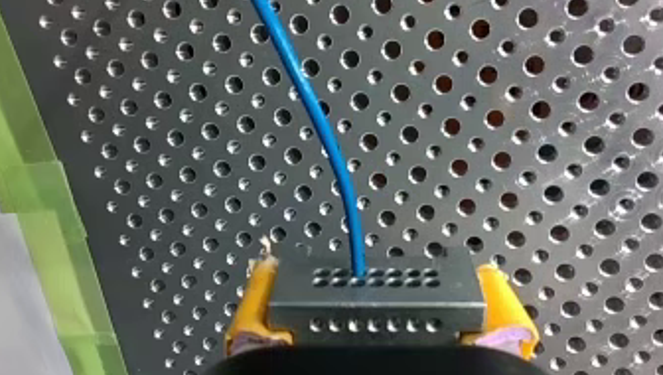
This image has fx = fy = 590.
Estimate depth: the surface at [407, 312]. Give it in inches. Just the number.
4.1
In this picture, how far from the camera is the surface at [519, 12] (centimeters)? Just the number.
25.2
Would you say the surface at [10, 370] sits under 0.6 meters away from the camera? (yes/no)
yes
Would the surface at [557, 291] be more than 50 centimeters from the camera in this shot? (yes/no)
no
